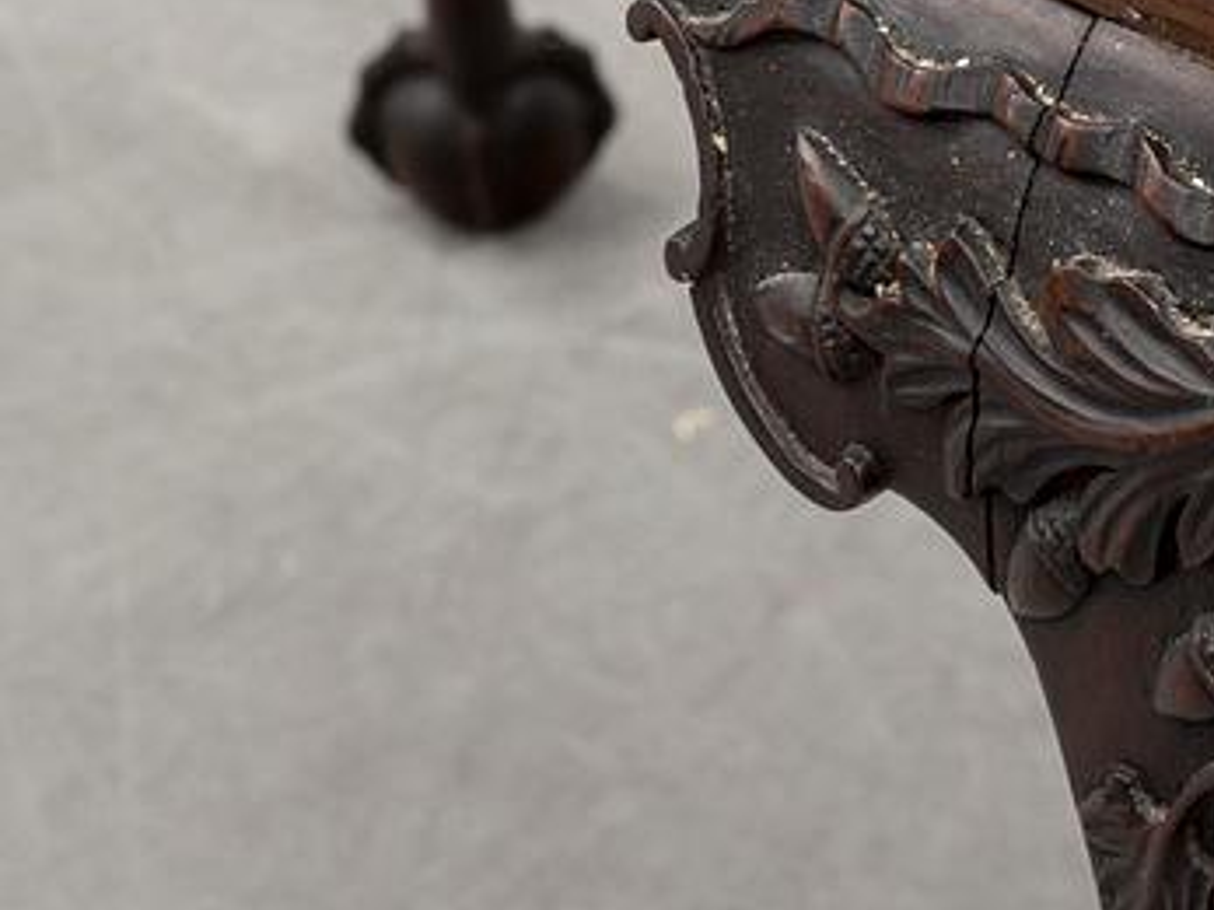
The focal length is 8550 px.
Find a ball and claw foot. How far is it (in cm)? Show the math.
Pixel: (484, 127)
Edge pixels: (351, 131), (613, 124)
Size in the image = √((613 − 351)² + (131 − 124)²) = 262 px
Actual size ≈ 8.5 cm
Depth = focal length × actual size ÷ size in the image = 8550 × 8.5 ÷ 262 = 277.4 cm
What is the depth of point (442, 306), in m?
2.763
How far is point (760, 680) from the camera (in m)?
2.583
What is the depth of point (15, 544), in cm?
263.2
